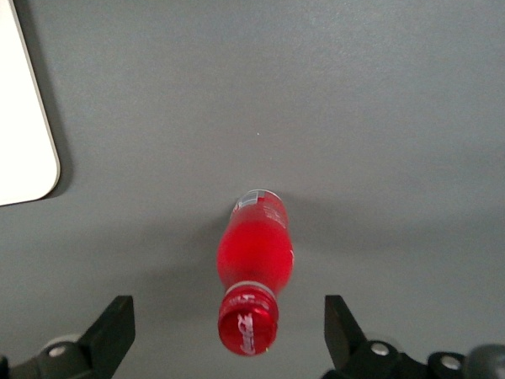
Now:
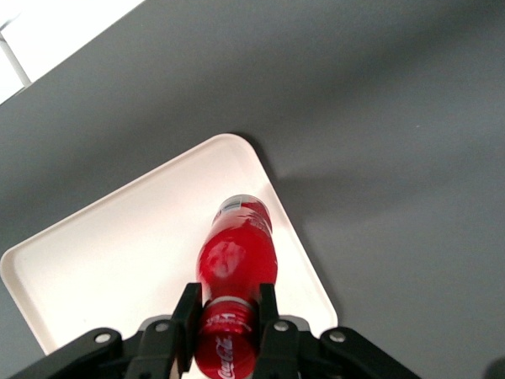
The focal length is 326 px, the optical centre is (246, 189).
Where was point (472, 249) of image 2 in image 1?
[221, 134]
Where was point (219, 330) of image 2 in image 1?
moved
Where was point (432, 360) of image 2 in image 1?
[156, 252]
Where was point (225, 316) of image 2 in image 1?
moved
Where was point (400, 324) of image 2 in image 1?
[130, 203]
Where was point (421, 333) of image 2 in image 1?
[150, 218]
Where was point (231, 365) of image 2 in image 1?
moved
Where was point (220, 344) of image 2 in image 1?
moved
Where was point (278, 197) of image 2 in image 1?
[15, 7]
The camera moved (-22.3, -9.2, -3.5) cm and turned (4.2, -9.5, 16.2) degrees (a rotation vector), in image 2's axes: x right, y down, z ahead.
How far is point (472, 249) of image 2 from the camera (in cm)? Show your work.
In image 1: (221, 134)
Lens distortion: small
Corrected for the turn = (221, 134) rotated by (-4.2, 9.5, -16.2) degrees = (264, 160)
Disparity in x = 264 − 472 = -208 px
Pixels from centre = 264 − 246 = 18 px
Depth = (focal length × move right − pixels from centre × move ahead) ÷ disparity = (326 × (-22.3) − 18 × (-3.5)) ÷ (-208) = (-7269.8 − (-63)) ÷ (-208) = -7206.8 ÷ (-208) = 34.6 cm
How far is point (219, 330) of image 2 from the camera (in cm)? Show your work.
In image 1: it moved, so can't triangulate
Estimated depth ≈ 12.3 cm
